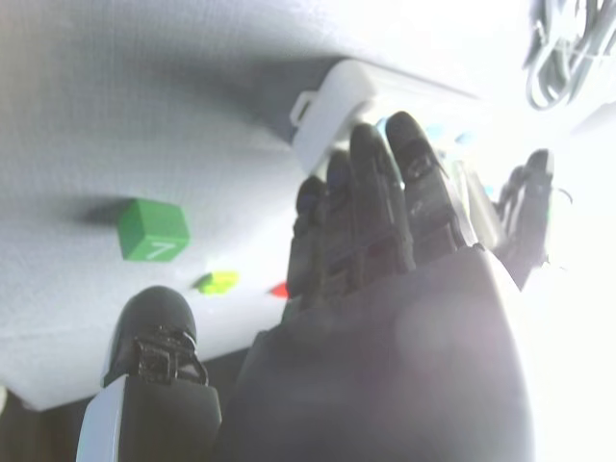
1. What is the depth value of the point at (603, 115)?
0.348 m.
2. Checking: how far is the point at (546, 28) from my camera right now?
0.193 m.
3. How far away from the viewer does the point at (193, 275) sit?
0.301 m.
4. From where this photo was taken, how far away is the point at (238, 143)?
0.184 m.
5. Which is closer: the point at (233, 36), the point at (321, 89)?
The point at (233, 36).
